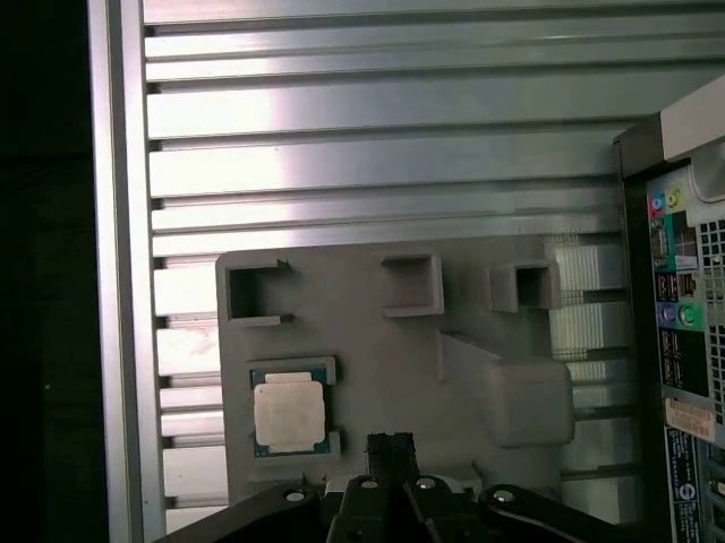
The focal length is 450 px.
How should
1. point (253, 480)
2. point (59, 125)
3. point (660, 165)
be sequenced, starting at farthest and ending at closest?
point (59, 125) → point (253, 480) → point (660, 165)

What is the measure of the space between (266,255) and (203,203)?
5.7cm

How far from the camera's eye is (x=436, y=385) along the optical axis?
293 millimetres

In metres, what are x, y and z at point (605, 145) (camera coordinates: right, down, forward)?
(0.168, -0.091, 0.306)

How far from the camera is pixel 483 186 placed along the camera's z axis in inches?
12.02

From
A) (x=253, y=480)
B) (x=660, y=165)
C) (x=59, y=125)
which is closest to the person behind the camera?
(x=660, y=165)

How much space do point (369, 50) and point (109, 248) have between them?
0.726ft

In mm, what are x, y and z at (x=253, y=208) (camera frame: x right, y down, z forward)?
(-73, -46, 303)

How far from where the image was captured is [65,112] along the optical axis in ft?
3.57

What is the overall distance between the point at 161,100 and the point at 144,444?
0.23m

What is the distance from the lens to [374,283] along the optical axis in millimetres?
294

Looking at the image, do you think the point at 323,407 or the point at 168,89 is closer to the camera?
the point at 323,407

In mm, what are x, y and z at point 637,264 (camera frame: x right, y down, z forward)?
(178, -9, 287)

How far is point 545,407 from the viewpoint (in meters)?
0.15

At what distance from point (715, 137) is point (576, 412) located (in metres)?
0.18

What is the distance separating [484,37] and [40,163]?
46.29 inches

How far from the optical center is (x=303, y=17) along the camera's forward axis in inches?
12.01

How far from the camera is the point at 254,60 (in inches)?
11.98

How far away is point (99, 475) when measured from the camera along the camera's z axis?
1088 millimetres

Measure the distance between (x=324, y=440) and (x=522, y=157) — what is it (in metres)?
0.23

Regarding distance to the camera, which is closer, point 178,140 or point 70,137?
point 178,140

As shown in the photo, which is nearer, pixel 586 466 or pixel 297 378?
pixel 297 378

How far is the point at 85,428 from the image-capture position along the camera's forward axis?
1.09m
